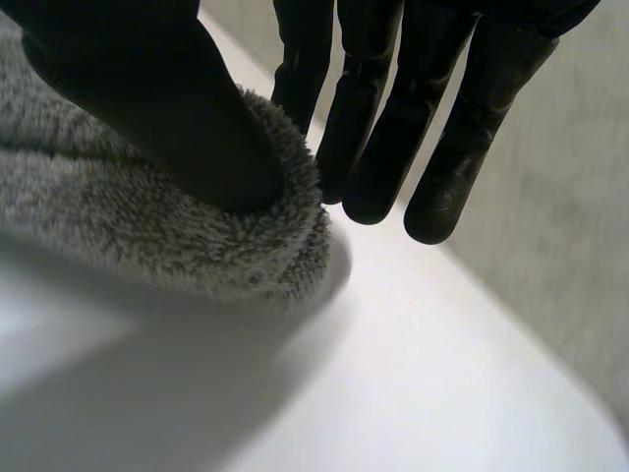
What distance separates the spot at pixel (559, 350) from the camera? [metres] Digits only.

0.572

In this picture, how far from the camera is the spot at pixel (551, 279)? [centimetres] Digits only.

56.3

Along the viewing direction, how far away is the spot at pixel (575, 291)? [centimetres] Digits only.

55.1

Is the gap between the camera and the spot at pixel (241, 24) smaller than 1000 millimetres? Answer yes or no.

yes

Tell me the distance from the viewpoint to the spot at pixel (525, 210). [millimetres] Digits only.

563

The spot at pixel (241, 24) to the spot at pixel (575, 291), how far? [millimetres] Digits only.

717

